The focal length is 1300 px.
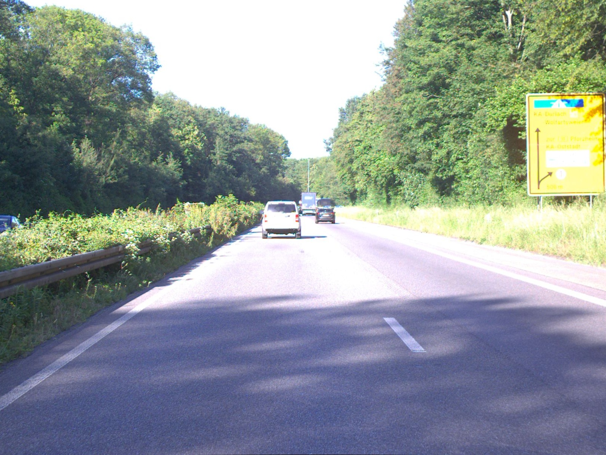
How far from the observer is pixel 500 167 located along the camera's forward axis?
7338cm

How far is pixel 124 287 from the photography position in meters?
21.5

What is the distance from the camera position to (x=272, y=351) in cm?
1385

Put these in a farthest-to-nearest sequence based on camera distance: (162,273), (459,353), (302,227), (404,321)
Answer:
(302,227) > (162,273) > (404,321) > (459,353)

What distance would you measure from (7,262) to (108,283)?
8.07 m

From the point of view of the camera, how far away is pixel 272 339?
49.2 feet

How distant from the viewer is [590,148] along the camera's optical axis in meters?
51.5

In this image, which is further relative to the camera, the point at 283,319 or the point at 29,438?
the point at 283,319

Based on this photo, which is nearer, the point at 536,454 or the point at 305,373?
the point at 536,454

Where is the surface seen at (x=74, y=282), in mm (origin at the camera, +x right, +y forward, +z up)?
(-3434, 19466, -818)

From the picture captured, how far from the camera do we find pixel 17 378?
11.5 meters

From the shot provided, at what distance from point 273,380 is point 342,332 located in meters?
4.45

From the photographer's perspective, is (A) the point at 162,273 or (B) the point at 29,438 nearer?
(B) the point at 29,438

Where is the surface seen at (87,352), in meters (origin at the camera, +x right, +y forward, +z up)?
(-2.25, 13.56, -1.29)

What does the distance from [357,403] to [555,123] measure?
4282 cm

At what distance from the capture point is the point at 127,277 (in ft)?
74.4

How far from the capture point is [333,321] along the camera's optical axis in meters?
17.4

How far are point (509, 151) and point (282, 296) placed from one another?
51602mm

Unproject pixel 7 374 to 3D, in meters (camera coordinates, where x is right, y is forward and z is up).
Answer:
(-2.65, 11.64, -1.31)

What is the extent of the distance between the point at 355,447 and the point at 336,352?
18.0ft

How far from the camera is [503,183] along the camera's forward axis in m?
67.9

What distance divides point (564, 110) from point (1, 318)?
133 feet

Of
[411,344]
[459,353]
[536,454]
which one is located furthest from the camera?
[411,344]
